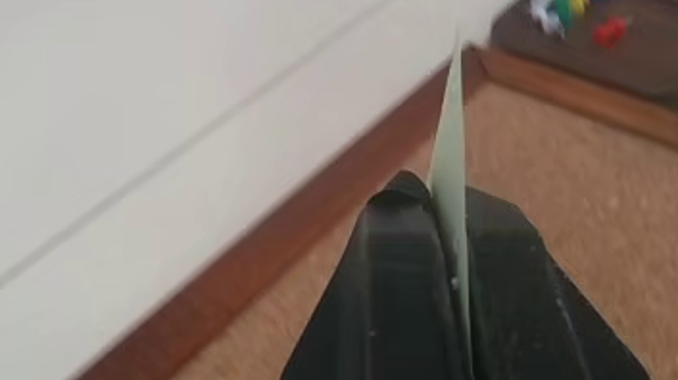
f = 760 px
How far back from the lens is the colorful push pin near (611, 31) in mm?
309 millimeters

